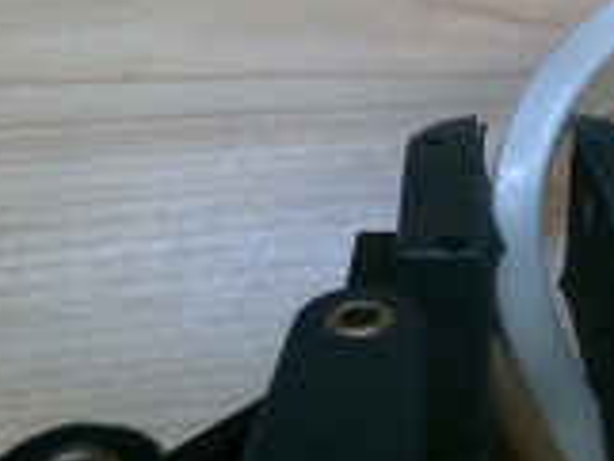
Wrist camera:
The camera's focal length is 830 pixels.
From the viewpoint of this photo, the spot at pixel (291, 139) is 5in away.
The distance between the lens and the spot at pixel (299, 207) is 5in.
From the look of it, the spot at pixel (169, 329) is 5in from the camera.
With the spot at pixel (287, 440) set to zero depth, the spot at pixel (341, 226) sits at 3in.
The camera's distance to the spot at pixel (146, 9) comes out to 6in.
The camera depth at the spot at pixel (379, 165) is 5in.
